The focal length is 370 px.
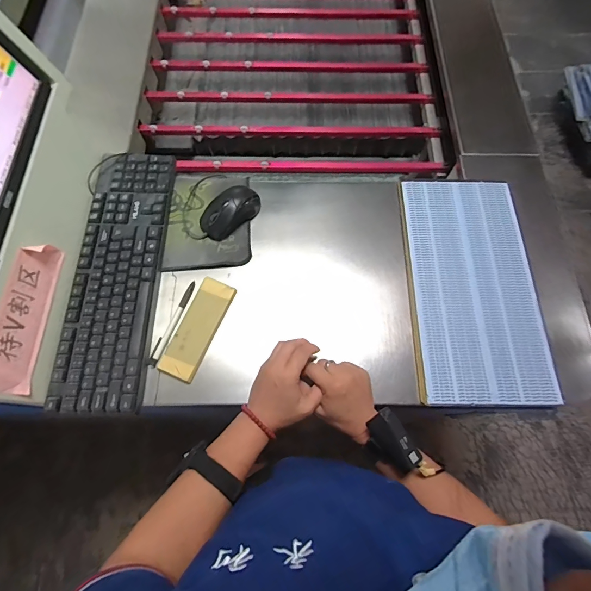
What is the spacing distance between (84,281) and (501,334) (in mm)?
631

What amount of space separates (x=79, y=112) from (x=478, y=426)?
156.7cm

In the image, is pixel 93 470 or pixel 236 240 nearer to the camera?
pixel 236 240

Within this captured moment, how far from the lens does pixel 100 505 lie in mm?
1299

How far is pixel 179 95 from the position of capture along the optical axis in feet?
2.778

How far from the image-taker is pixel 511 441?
138.4 cm

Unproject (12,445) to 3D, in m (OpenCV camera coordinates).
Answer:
(-1.034, 0.546, 1.327)

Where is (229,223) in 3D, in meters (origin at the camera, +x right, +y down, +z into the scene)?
(-0.108, -0.117, 0.593)

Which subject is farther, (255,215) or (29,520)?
(29,520)

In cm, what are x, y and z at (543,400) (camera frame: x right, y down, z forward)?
(34.7, 14.8, 51.4)

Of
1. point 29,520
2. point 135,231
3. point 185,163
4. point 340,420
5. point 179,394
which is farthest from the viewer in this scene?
point 29,520

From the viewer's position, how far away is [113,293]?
0.542 metres

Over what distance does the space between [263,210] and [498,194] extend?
40.7 cm

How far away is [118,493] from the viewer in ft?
4.326

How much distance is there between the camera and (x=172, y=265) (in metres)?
0.582

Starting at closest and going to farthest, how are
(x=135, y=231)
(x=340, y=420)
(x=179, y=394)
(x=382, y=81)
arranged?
(x=340, y=420), (x=179, y=394), (x=135, y=231), (x=382, y=81)

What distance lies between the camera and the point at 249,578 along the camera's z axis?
0.208m

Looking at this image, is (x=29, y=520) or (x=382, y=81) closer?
(x=382, y=81)

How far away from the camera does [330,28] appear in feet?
3.799

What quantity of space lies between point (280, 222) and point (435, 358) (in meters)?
0.331

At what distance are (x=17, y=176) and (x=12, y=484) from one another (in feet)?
4.350

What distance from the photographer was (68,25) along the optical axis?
816 mm

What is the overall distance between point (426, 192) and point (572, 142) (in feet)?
6.321
